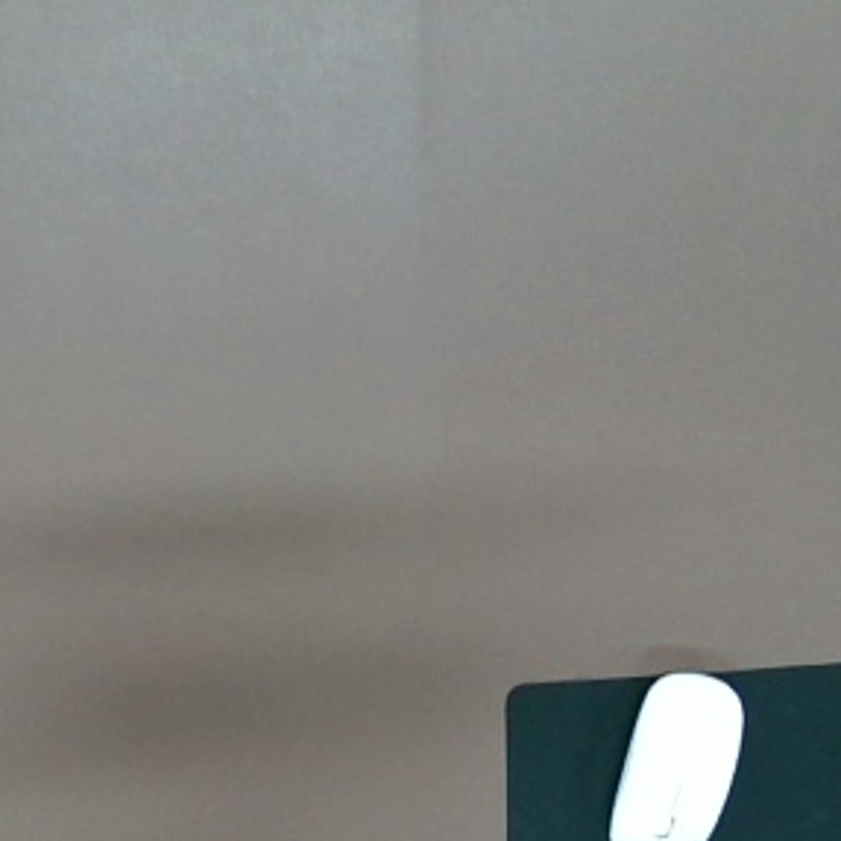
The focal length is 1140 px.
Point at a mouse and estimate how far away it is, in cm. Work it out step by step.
Location: (678, 766)
Edge pixels: (625, 754), (730, 780)
Span in pixels = sqrt((730 - 625)^2 + (780 - 754)^2) = 108 px
Physical span ≈ 6.1 cm
Depth = focal length * physical span / span in pixels = 1140 * 6.1 / 108 = 64.4 cm
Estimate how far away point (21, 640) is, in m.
0.62
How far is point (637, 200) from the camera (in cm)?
55.2
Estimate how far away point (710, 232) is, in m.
0.56
